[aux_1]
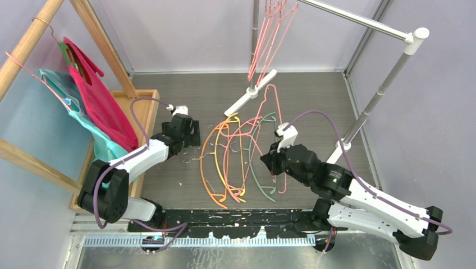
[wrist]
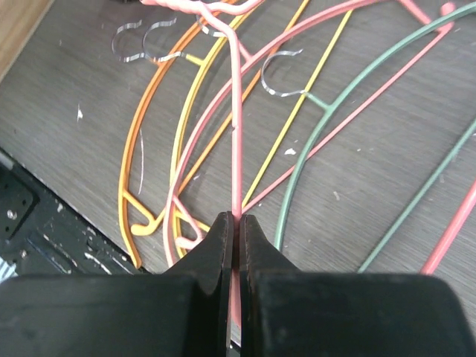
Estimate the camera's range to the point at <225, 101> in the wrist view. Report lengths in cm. It's 35.8 centimeters away.
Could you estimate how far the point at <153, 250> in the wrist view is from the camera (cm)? Somewhere near 35.6 centimeters.
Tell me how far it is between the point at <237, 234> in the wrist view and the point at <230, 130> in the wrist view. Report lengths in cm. It's about 25.2 centimeters.
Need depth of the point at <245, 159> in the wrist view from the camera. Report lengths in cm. 34.8 centimeters.
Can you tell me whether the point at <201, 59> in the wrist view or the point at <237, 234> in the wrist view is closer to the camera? The point at <237, 234> in the wrist view is closer.
